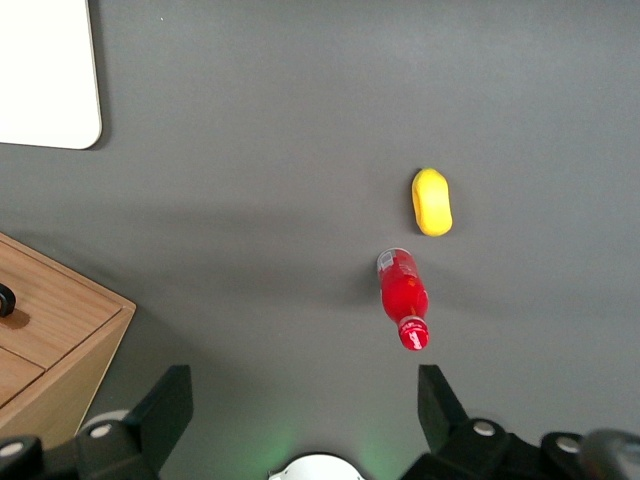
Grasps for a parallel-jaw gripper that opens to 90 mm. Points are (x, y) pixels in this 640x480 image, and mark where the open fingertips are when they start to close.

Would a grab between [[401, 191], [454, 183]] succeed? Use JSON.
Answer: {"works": true}

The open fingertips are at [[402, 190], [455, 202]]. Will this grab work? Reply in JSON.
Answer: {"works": true}

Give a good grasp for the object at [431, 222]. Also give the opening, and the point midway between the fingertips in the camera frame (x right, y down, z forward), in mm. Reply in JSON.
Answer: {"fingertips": [[405, 204], [451, 196]], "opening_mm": 60, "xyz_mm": [134, -52, 497]}

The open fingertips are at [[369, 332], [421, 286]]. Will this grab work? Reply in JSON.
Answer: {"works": false, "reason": "slips"}

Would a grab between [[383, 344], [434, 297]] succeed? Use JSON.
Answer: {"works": true}

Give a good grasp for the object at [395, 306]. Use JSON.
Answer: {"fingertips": [[385, 332], [435, 312]]}

